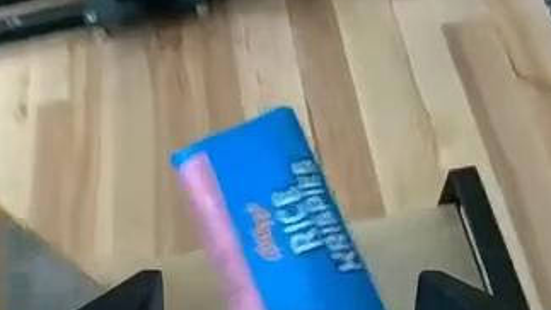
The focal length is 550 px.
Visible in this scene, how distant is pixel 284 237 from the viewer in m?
0.14

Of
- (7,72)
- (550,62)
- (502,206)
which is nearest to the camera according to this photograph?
(502,206)

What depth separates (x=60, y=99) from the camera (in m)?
0.53

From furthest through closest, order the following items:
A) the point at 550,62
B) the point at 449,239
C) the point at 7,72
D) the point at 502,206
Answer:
the point at 7,72 > the point at 550,62 > the point at 502,206 > the point at 449,239

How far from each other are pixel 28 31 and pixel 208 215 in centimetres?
51.7

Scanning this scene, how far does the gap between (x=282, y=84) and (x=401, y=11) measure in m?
0.13

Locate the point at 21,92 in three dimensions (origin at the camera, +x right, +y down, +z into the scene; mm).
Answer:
(-252, -61, 542)

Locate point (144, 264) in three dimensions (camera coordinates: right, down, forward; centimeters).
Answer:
(-10.6, 8.8, 43.3)

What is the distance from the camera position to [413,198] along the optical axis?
43.3 centimetres

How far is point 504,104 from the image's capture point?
18.35 inches

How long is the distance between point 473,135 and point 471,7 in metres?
0.14

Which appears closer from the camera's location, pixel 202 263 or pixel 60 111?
pixel 202 263

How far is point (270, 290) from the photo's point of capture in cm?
13.4

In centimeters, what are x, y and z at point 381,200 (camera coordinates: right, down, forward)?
(8.2, 3.6, 43.6)

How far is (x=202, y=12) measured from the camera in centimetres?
56.3

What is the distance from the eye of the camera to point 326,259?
13.9 centimetres

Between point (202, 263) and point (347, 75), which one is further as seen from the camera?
point (347, 75)

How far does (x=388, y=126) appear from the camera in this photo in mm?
469

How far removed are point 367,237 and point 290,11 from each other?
33.6 centimetres

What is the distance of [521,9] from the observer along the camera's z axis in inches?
20.27

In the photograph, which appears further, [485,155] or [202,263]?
[485,155]

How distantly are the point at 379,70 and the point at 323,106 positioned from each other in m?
0.06

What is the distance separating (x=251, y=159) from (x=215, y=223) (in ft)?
0.07
